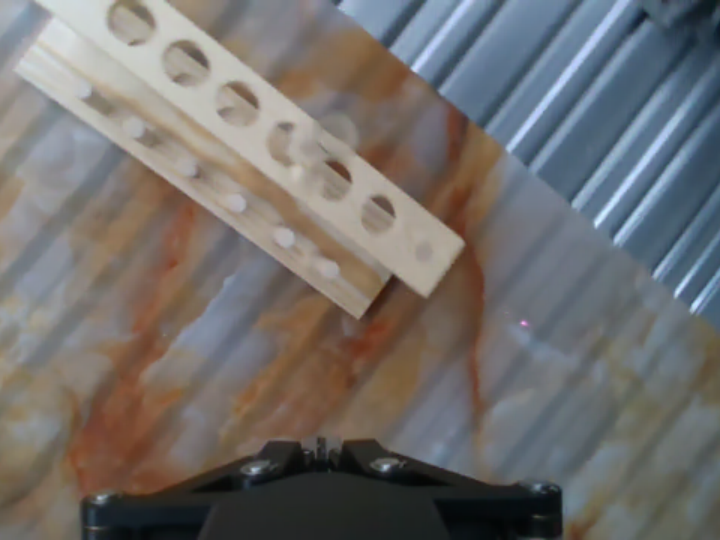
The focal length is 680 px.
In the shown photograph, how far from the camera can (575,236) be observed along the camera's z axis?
465 millimetres

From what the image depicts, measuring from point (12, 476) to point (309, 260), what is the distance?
211 mm

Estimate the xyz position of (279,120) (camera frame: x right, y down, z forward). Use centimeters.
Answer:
(-3.7, -6.8, 30.9)

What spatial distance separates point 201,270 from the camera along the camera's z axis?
0.394 m

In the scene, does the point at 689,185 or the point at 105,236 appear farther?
the point at 689,185

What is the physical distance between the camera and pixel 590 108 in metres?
0.449

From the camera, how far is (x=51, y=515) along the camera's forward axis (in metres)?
0.397

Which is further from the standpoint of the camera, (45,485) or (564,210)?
(564,210)

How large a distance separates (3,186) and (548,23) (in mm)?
333

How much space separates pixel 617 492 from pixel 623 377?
0.093m

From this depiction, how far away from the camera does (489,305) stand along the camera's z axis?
0.457 meters

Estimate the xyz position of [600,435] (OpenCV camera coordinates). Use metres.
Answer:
(0.176, 0.122, 0.507)

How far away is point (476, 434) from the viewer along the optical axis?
18.69 inches

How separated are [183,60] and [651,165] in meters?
0.317

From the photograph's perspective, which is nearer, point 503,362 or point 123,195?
point 123,195

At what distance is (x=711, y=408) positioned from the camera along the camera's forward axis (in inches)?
21.04

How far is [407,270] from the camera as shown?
0.341 metres

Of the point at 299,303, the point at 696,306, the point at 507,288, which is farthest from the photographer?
the point at 696,306

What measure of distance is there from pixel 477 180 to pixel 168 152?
19.2 cm

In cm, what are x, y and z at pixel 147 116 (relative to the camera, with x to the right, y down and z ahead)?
(-11.5, -8.3, 36.3)

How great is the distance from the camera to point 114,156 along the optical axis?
0.367 metres

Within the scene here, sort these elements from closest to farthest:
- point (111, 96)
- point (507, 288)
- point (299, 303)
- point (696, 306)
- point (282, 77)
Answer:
1. point (111, 96)
2. point (282, 77)
3. point (299, 303)
4. point (507, 288)
5. point (696, 306)
